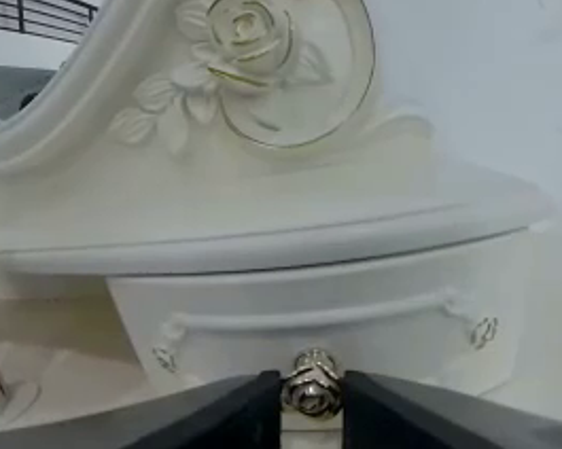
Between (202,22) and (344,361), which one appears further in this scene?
(202,22)

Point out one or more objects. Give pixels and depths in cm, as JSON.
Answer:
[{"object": "white carved drawer", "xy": [242, 318], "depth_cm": 12.3}]

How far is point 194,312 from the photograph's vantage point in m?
0.126

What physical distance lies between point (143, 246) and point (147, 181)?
15.4 centimetres

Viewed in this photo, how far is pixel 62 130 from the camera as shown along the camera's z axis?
0.242 metres

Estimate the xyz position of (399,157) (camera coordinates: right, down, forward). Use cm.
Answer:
(8.4, -4.8, 21.5)

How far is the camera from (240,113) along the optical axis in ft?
0.729

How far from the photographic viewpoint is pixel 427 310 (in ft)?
0.363

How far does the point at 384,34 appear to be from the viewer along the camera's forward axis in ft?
0.666

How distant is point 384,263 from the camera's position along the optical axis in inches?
4.38

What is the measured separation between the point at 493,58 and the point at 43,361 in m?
0.416

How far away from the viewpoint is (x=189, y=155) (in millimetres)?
244

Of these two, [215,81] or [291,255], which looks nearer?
[291,255]

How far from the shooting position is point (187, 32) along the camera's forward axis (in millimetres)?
210

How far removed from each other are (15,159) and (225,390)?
1.009 ft

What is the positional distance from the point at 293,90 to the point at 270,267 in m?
0.140

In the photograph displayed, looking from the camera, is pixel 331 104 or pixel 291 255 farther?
pixel 331 104

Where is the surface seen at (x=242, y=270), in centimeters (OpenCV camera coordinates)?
(-1.5, 1.7, 12.0)
